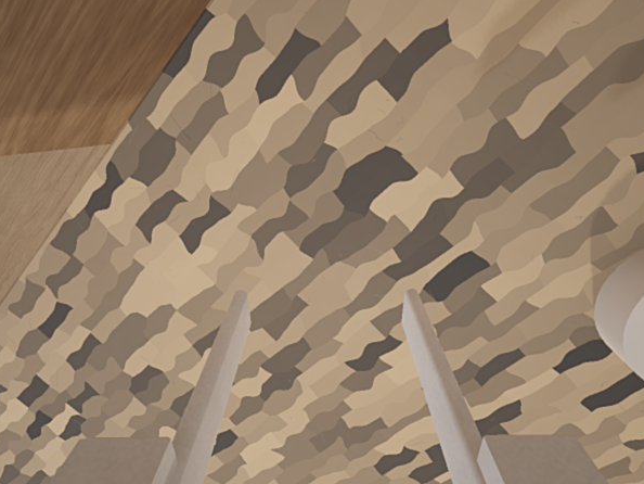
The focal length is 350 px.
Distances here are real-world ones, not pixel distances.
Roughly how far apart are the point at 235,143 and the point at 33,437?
0.248 m

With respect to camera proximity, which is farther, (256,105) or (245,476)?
(245,476)

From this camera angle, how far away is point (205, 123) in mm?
147

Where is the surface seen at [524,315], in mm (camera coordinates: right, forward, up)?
(91, 155, -33)

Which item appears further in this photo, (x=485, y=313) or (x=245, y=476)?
(x=245, y=476)

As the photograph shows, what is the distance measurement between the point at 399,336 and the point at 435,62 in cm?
11.9

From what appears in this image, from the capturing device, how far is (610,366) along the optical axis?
6.21 inches

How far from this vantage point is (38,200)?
3.486ft

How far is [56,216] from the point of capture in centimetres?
107.3

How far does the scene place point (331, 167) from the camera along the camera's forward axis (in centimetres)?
14.6

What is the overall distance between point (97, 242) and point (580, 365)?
0.783 ft

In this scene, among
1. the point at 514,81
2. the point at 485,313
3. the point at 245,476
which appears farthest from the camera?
the point at 245,476

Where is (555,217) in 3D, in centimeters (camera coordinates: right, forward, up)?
(9.4, 13.9, 1.0)

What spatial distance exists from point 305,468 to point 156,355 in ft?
0.359

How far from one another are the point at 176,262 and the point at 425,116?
0.131m

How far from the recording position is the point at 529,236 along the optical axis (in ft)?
0.470

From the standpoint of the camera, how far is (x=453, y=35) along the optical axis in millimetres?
124

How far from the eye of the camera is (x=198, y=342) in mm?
187

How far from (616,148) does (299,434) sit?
20.2cm

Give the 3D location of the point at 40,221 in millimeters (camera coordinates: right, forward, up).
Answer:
(-871, 1088, 62)

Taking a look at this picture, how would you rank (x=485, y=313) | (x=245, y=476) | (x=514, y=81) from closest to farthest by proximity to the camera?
(x=514, y=81)
(x=485, y=313)
(x=245, y=476)

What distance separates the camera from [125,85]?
2.161 feet

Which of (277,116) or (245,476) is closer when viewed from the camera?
(277,116)
